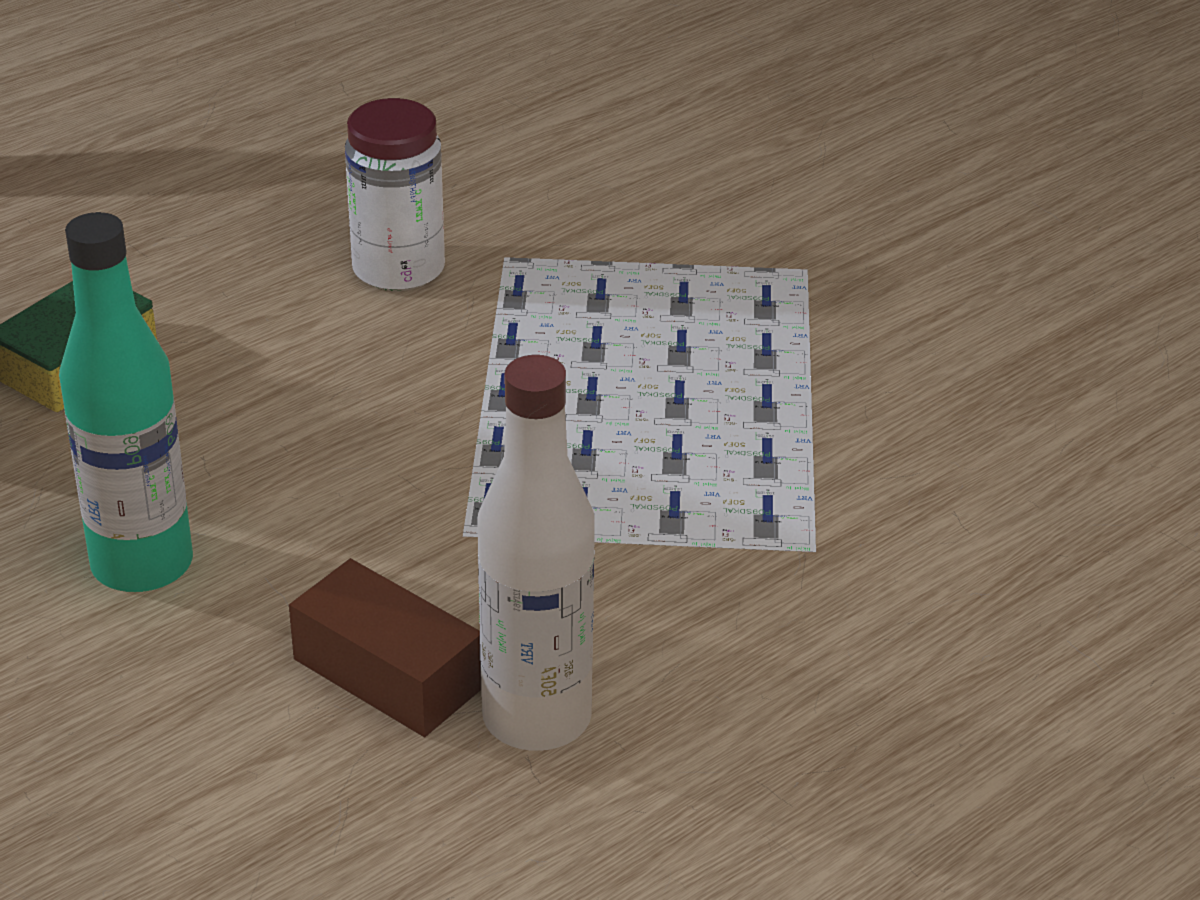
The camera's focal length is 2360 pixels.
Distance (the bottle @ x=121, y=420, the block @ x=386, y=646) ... 0.2 m.
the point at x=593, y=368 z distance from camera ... 1.5 m.
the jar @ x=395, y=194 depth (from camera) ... 1.5 m.
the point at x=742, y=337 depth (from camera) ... 1.6 m.
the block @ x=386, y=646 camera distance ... 1.3 m.
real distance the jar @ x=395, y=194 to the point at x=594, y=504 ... 0.3 m.
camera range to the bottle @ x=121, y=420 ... 1.3 m.
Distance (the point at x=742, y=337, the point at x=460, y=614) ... 0.3 m.
